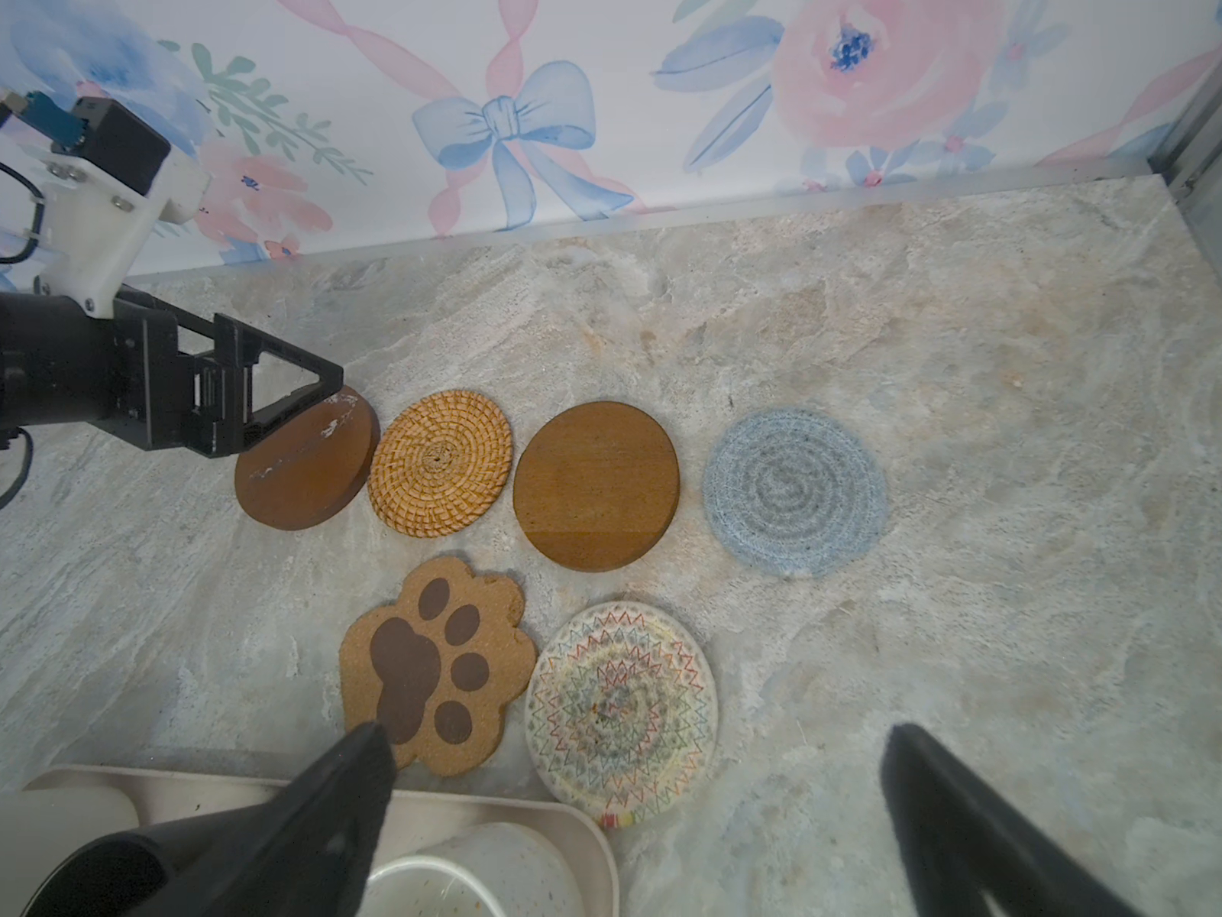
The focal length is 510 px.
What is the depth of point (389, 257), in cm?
46.5
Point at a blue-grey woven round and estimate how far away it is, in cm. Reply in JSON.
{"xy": [795, 479], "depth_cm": 31.5}
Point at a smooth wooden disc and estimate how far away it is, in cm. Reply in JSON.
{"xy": [596, 482], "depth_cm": 33.2}
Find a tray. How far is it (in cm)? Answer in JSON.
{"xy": [424, 816], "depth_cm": 27.9}
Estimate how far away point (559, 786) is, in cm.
27.5
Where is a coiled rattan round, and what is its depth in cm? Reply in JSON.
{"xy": [444, 453], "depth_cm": 36.7}
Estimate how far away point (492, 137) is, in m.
0.407
